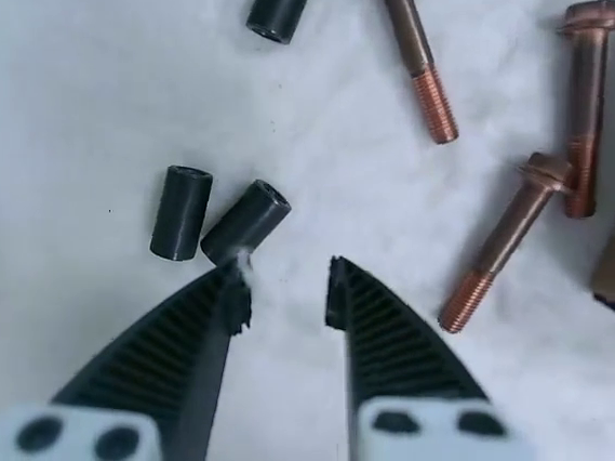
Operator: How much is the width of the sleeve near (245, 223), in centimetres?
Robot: I'd say 1.7 cm.
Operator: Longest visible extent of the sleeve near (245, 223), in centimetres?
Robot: Around 3.7 cm long.
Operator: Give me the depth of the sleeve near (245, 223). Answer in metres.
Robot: I'd say 0.182 m.
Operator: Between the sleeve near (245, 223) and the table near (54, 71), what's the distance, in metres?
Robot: About 0.100 m apart.
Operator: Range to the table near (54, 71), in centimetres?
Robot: Around 19.8 cm.
